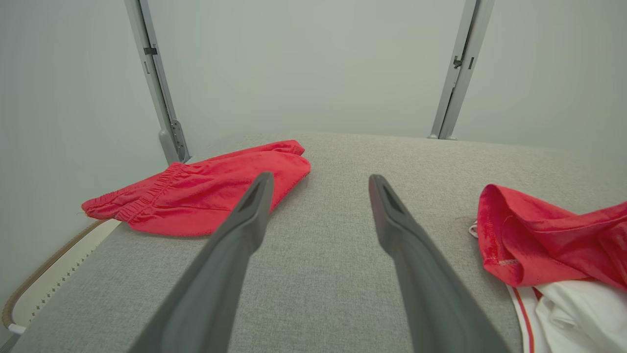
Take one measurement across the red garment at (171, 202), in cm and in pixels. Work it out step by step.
Physical size ≈ 27.9 cm
Edge pixels: (95, 218), (306, 175)
Size in the image = √((306 - 95)² + (218 - 175)²) = 215 px
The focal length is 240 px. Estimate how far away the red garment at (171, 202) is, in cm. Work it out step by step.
Depth = focal length · physical size / size in the image = 240 · 27.9 / 215 = 31.1 cm
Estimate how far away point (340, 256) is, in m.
0.241
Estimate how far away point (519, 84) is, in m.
0.736
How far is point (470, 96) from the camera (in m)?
0.772
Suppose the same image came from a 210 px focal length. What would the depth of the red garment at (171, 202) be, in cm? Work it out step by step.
Depth = focal length · physical size / size in the image = 210 · 27.9 / 215 = 27.3 cm
